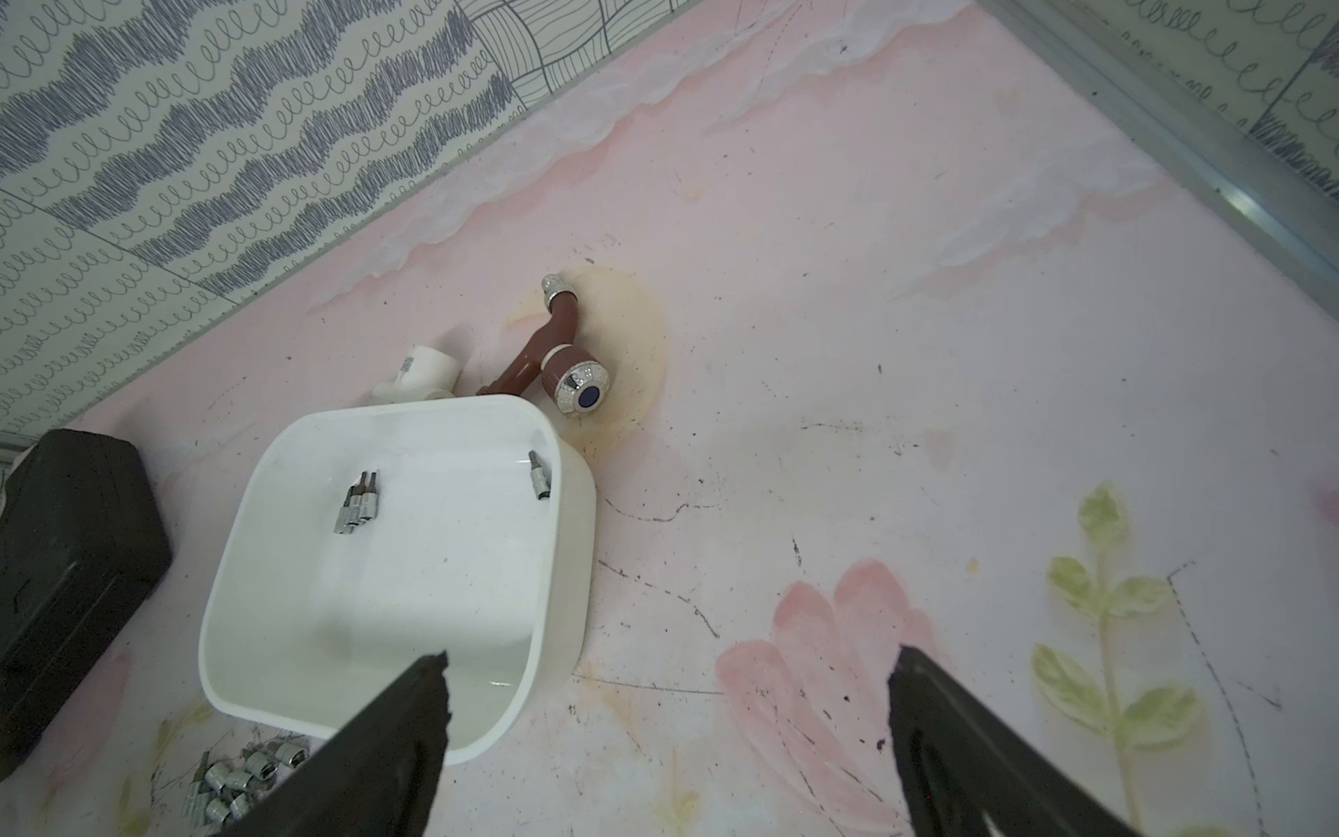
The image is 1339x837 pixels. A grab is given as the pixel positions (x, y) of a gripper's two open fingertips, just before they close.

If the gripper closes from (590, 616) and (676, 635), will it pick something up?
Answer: No

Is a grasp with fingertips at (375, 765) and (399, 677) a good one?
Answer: Yes

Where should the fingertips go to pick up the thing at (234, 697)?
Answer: [[402, 473], [418, 389]]

